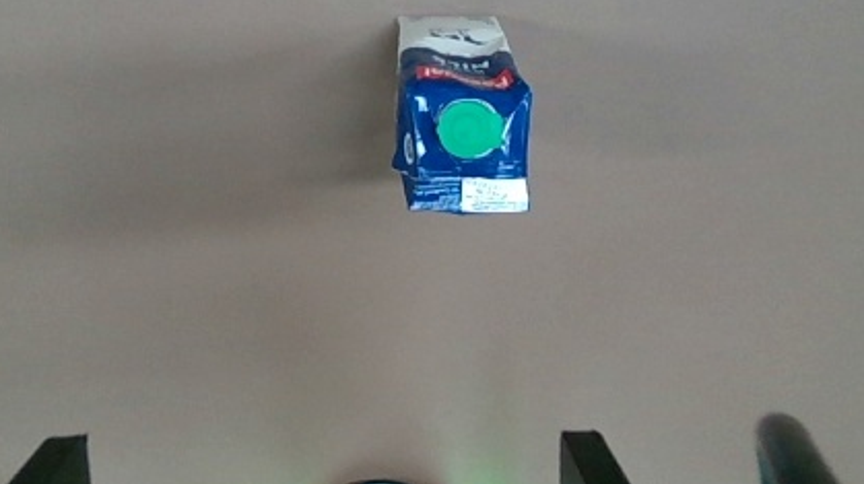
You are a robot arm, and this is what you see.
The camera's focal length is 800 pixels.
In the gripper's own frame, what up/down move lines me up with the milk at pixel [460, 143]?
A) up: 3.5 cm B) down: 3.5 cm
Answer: A)
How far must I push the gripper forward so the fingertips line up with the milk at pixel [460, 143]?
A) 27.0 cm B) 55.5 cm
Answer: A)
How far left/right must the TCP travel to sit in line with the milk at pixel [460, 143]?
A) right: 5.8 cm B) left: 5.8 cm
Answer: A)
